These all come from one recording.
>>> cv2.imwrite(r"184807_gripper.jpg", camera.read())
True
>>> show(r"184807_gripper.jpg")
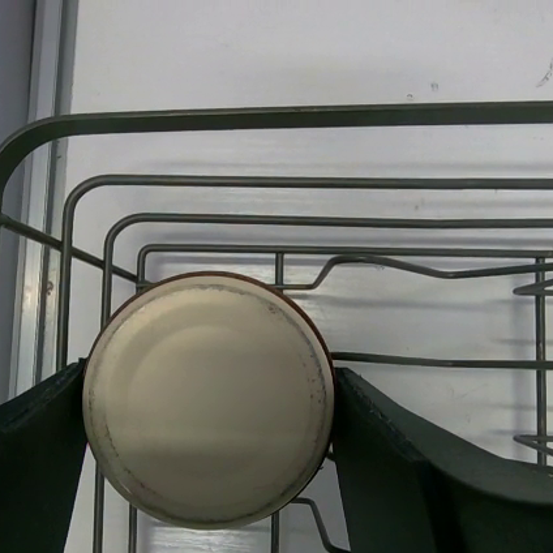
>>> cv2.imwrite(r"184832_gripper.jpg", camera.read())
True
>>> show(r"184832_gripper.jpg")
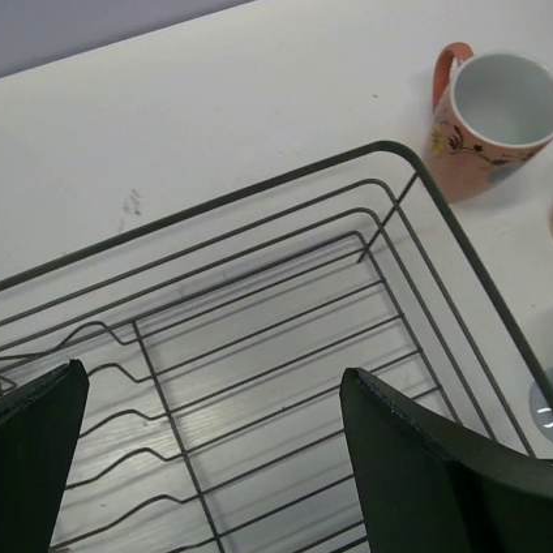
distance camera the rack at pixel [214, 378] 398 mm from the camera.
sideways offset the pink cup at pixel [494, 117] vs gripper Looks like 208 mm right.
